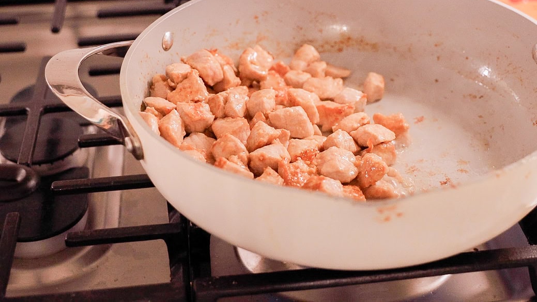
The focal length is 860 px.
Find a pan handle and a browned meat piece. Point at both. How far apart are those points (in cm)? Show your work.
Pan handle: pixel (85, 100), depth ≈ 48.8 cm
Browned meat piece: pixel (292, 121), depth ≈ 60.3 cm
Difference in the image plane ≈ 11.5 cm
Depth difference = 60.3 - 48.8 = 11.5 cm
Straight-line distance = √(difference in the image plane² + depth difference²) = √(11.5² + 11.5²) = 16.3 cm
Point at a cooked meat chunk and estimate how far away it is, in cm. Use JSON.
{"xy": [337, 164], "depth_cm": 55.5}
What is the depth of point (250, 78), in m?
0.65
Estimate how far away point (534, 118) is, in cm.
60.0
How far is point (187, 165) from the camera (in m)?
0.45
